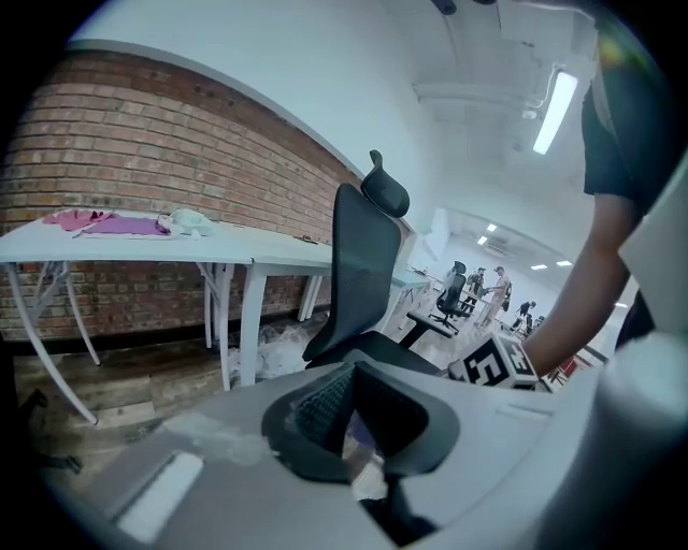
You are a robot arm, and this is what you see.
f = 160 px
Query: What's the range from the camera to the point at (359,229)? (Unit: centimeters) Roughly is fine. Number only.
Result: 50
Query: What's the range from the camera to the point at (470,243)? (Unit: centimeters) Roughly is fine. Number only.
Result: 470
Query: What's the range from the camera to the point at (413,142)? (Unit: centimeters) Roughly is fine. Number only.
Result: 147
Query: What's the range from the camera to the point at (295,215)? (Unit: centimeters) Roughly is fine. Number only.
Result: 105
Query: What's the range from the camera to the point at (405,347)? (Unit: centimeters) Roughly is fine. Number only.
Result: 81
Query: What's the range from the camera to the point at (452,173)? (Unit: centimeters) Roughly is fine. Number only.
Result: 241
